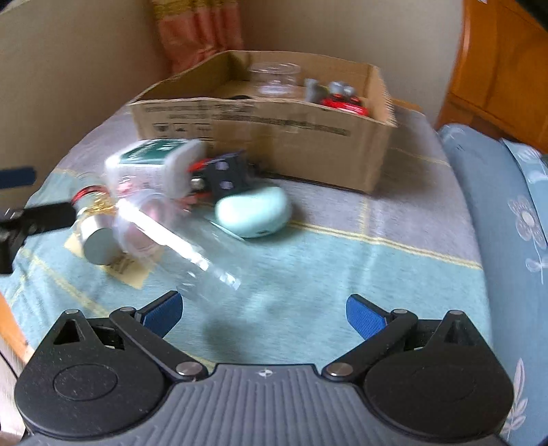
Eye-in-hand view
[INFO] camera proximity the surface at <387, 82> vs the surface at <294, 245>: the surface at <294, 245>
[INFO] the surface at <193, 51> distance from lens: 58 cm
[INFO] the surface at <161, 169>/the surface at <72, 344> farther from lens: the surface at <161, 169>
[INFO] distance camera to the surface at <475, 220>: 35 cm
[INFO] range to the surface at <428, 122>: 33 cm
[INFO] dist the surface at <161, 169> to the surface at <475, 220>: 50 cm
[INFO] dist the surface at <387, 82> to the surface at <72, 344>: 100 cm
